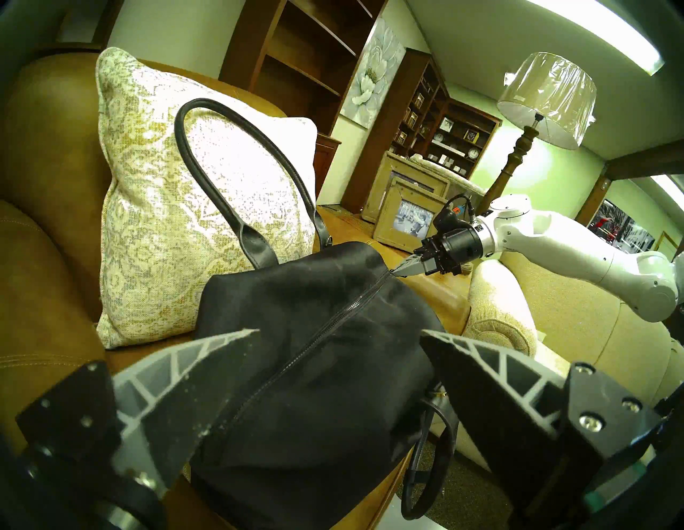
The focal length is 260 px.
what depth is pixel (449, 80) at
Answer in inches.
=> 152.9 in or so.
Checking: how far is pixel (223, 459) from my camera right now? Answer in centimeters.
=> Estimated at 14.8 cm.
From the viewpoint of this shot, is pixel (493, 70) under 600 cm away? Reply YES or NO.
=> YES
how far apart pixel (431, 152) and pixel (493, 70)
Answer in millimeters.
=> roughly 1593 mm
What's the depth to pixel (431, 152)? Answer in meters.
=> About 4.281 m from the camera.
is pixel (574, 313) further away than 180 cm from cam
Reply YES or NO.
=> NO
